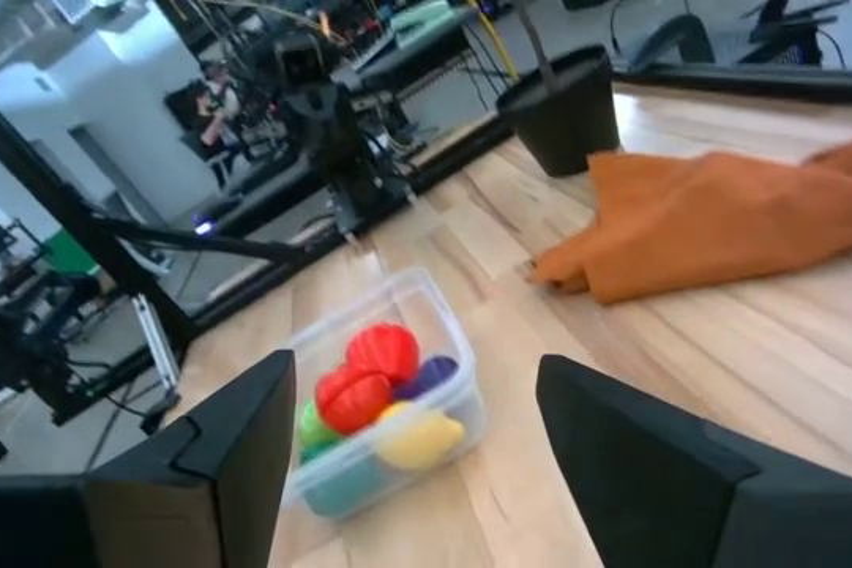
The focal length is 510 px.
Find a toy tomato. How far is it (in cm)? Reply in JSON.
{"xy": [352, 388], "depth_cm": 34.7}
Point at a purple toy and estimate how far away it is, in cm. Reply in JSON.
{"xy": [439, 368], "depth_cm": 36.1}
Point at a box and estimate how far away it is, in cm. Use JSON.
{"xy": [376, 463], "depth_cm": 31.4}
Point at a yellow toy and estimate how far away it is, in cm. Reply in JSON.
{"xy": [415, 448], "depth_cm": 31.5}
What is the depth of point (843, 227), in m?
0.285
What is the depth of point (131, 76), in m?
4.503
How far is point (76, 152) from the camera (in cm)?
452.9
